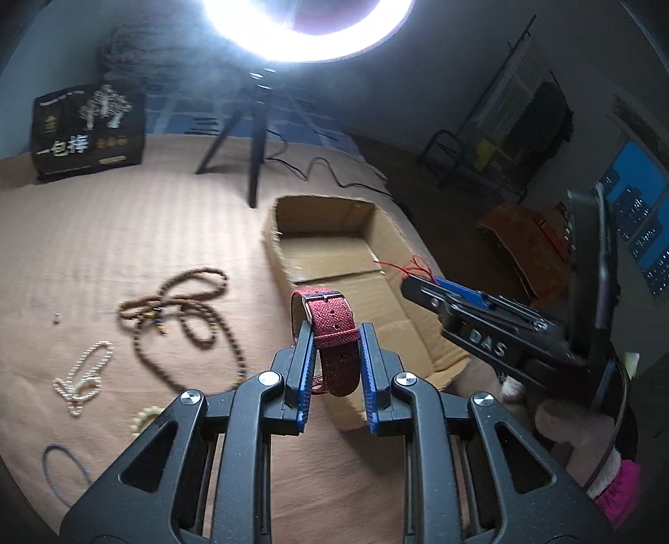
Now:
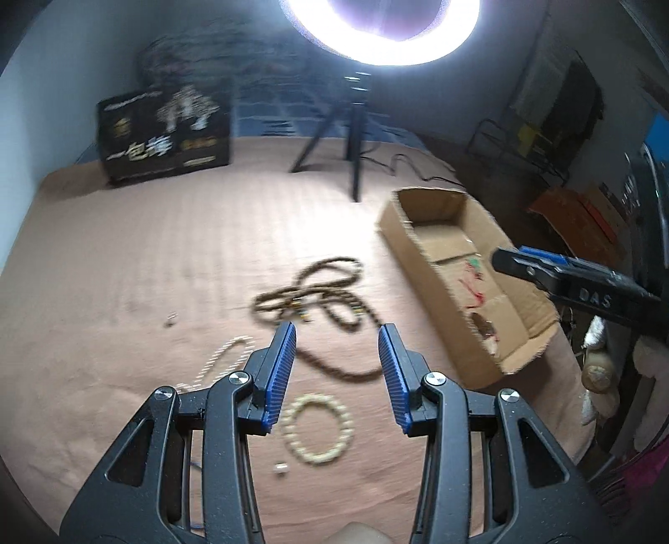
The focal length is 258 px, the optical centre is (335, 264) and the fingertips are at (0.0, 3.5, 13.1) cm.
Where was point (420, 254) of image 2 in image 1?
[282, 270]
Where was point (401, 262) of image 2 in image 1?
[276, 277]
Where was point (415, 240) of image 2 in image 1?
[279, 255]
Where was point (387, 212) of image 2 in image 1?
[267, 221]
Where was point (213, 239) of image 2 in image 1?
[102, 242]
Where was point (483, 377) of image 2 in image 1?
[345, 421]
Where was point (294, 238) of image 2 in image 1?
[174, 245]
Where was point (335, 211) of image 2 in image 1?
[224, 216]
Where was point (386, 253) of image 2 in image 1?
[265, 266]
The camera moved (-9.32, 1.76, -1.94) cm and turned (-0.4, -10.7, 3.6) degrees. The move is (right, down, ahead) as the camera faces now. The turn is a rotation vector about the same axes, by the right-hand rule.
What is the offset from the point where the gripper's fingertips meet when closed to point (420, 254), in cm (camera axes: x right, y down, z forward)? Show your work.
Match in image 1: (282, 270)
Lens distortion: small
Without the rotation = (282, 270) rotated by (0.4, 10.7, -3.6) degrees = (331, 270)
Shift in x = 331 − 420 = -89 px
Pixels from centre = 331 − 335 = -4 px
Depth = (focal length × move right − pixels from centre × move ahead) ÷ shift = (258 × (-9.32) − (-4) × (-1.94)) ÷ (-89) = (-2404.56 − 7.76) ÷ (-89) = -2412.32 ÷ (-89) = 27.1 cm
Right of the camera ≈ 9.2 cm
Down from the camera ≈ -1.1 cm
From the fingertips = (right, down, depth) − fingertips = (9.2, -1.1, 27.1) − (0.0, 3.5, 13.1) = (9.2, -4.6, 14.0) cm
Between the fingers? no
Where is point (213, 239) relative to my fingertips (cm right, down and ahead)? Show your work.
Match in image 1: (102, 242)
Lens distortion: too large to triangulate
Estimated depth ≈ 28.5 cm
Right of the camera ≈ -14.6 cm
Down from the camera ≈ -2.9 cm
From the fingertips = (right, down, depth) − fingertips = (-14.6, -2.9, 28.5) − (0.0, 3.5, 13.1) = (-14.6, -6.4, 15.4) cm
Between the fingers? no
